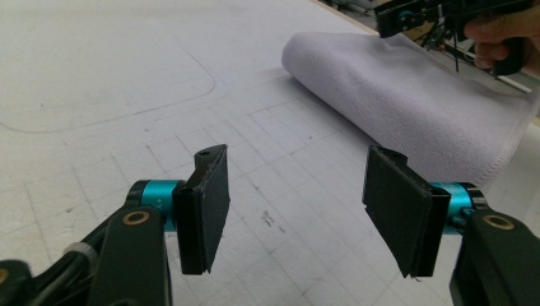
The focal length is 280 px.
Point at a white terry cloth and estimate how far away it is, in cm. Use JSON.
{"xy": [428, 112], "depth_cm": 18.9}
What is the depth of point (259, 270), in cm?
13.0
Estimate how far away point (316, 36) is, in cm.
24.4
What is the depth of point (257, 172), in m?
0.17
